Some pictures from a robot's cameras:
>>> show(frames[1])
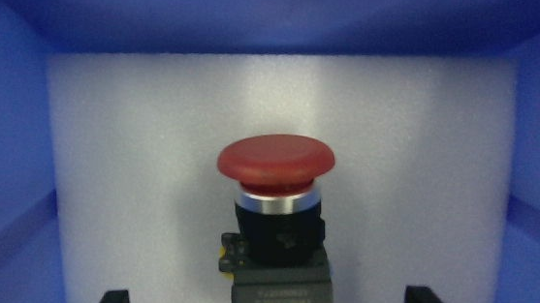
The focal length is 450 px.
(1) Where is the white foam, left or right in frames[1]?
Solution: right
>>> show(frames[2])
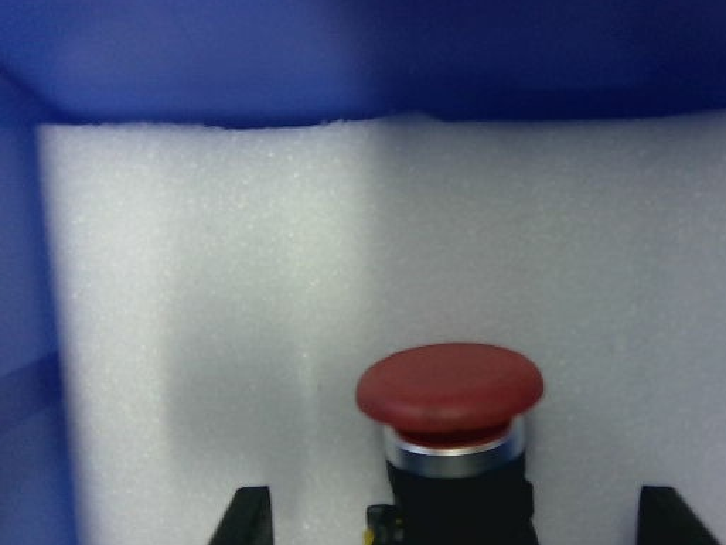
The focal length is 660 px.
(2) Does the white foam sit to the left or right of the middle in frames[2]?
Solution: left
